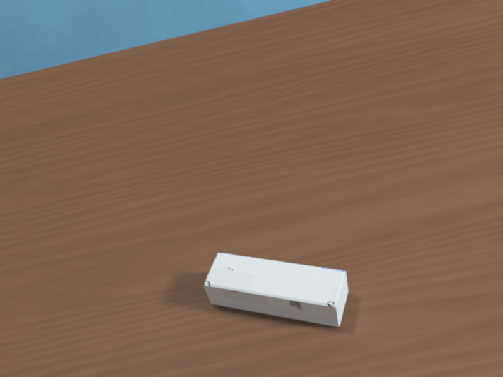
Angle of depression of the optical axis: 43 degrees
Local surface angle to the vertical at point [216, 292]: 0 degrees
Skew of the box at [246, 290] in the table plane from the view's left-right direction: 19 degrees
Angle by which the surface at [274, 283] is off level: 0 degrees
